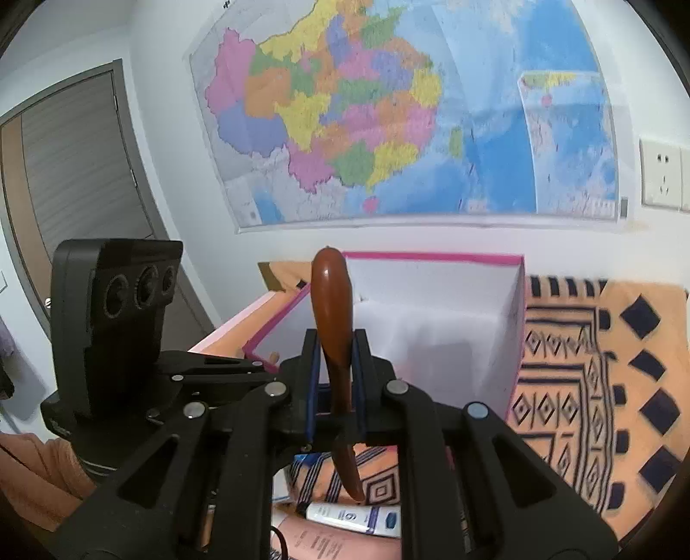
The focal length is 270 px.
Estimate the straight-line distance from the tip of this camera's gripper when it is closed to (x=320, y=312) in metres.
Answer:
0.03

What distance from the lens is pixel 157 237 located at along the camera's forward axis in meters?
1.21

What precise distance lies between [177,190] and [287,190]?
2.535 ft

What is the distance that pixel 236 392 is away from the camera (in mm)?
131

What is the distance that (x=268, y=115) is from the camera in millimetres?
481

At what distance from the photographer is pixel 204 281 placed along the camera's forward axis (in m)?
1.34

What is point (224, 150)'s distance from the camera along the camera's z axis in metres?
0.64

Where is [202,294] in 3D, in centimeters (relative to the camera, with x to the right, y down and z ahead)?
(-77.4, 13.9, 142.0)

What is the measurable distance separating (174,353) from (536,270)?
0.43 m

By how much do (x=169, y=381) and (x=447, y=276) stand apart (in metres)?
0.35

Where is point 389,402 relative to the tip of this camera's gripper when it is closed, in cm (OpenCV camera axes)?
(1.6, 0.4, -5.7)

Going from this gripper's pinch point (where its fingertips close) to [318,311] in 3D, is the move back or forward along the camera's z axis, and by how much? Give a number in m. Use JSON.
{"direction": "back", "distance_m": 0.026}

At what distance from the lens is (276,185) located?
57.5 cm

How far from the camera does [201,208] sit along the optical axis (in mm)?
919

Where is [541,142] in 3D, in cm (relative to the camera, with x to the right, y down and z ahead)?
(25.6, -15.9, 22.3)

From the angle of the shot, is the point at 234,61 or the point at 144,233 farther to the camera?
the point at 144,233

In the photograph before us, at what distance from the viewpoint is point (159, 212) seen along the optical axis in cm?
119.5

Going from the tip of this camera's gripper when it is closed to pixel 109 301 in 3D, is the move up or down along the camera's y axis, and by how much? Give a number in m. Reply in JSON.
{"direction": "up", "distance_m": 0.025}

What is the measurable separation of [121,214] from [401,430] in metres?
1.51

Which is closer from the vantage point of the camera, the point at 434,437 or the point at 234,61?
the point at 434,437

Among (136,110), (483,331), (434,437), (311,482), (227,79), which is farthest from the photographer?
(136,110)

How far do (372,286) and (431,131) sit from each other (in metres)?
0.27

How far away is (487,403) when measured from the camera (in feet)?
0.77

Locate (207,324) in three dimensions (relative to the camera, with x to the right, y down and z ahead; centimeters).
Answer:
(-77.7, 32.8, 147.6)

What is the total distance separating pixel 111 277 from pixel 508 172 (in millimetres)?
392

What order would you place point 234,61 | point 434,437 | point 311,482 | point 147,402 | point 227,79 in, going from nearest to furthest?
point 434,437 → point 147,402 → point 311,482 → point 234,61 → point 227,79
